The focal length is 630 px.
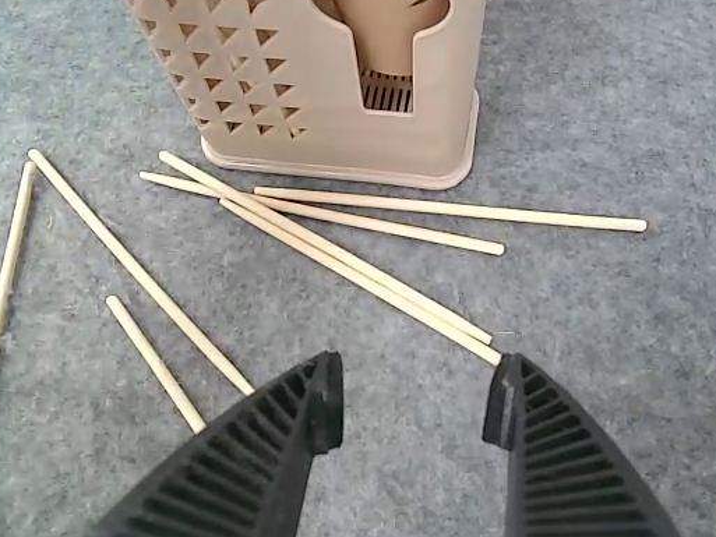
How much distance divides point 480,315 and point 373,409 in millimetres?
66

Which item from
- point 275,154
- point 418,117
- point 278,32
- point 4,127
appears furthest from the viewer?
point 4,127

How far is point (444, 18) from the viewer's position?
22.3 cm

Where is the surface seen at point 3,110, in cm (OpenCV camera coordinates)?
(-19.9, -8.9, 36.8)

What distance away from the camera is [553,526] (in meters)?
0.084

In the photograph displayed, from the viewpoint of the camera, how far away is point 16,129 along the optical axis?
0.362 m

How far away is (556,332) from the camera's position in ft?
0.930

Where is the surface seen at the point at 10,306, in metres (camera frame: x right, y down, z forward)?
(-0.167, 0.018, 0.315)

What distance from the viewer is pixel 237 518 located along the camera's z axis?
0.089m

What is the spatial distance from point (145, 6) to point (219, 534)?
215 millimetres

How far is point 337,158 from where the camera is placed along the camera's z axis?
317 millimetres

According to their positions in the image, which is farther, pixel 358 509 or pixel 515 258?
pixel 515 258

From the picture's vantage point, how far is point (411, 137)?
0.289m

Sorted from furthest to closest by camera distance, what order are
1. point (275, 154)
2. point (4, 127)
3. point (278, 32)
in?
point (4, 127), point (275, 154), point (278, 32)

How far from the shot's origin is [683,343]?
0.276m

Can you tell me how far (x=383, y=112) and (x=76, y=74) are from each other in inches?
8.04

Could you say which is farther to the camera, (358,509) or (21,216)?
(21,216)

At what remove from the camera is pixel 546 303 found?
290mm

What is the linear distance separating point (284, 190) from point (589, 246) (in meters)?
0.156

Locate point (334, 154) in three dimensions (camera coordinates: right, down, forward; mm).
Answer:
(-12, -57, 313)

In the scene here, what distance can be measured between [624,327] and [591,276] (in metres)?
0.028

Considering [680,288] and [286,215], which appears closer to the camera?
[680,288]

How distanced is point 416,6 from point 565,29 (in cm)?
17.5
